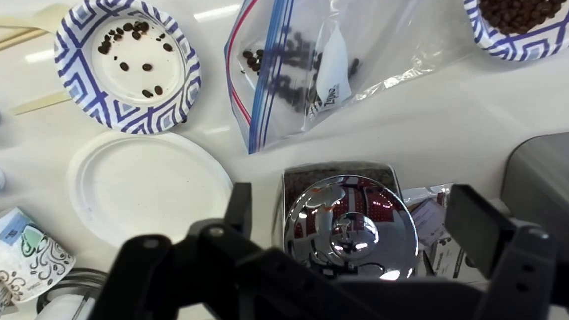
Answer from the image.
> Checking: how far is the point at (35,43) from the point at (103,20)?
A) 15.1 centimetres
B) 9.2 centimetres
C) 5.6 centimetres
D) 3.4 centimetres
B
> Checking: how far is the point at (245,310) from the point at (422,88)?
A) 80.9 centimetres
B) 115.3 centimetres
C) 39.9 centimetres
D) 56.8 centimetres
C
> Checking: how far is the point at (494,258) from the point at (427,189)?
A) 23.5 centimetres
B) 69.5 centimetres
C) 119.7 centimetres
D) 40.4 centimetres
D
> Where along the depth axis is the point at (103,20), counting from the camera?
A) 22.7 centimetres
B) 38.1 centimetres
B
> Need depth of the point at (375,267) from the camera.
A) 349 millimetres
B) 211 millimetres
A
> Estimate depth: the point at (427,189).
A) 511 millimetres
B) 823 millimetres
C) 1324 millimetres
A
